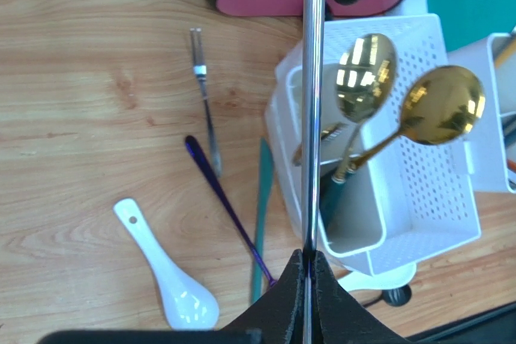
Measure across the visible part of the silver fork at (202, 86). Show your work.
Actual size ≈ 13.4 cm
Edge pixels: (193, 27), (217, 175)
Size in the image = sqrt((217 - 193)^2 + (175 - 27)^2) = 150 px
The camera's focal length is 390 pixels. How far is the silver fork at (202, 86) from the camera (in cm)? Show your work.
Depth = focal length * actual size / size in the image = 390 * 13.4 / 150 = 34.8 cm
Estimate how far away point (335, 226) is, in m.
0.318
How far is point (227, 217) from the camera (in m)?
0.365
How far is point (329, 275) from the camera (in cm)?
11.4
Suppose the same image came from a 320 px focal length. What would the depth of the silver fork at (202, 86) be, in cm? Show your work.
Depth = focal length * actual size / size in the image = 320 * 13.4 / 150 = 28.6 cm
